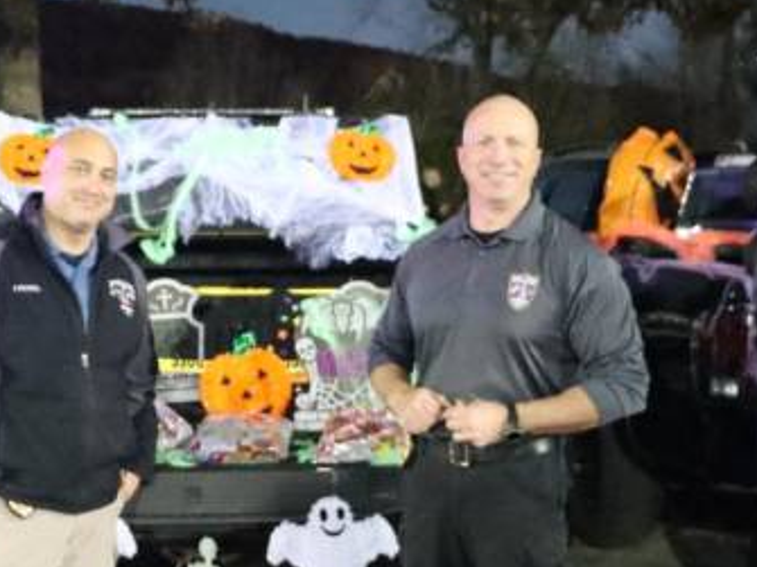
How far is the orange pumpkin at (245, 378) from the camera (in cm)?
474.6
